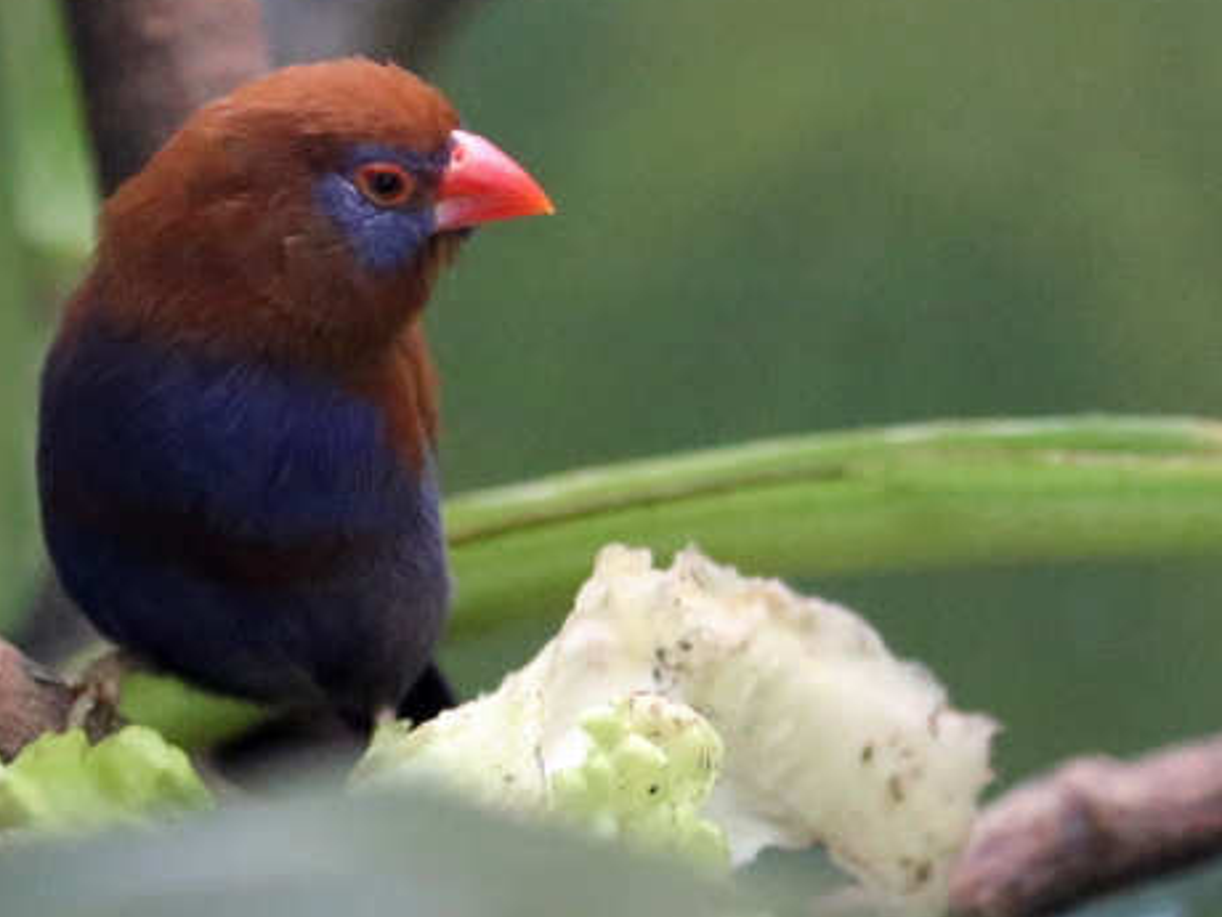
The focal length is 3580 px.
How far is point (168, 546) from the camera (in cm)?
37.8
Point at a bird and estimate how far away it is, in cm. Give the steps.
Pixel: (272, 394)
Endpoints: (224, 692), (325, 65)
Apparent size = √((325 − 224)² + (692 − 65)²) = 635 px
Physical size ≈ 6.8 cm
Depth = focal length × physical size / apparent size = 3580 × 6.8 / 635 = 38.3 cm
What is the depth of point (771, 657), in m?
0.316
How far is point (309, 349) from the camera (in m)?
0.387
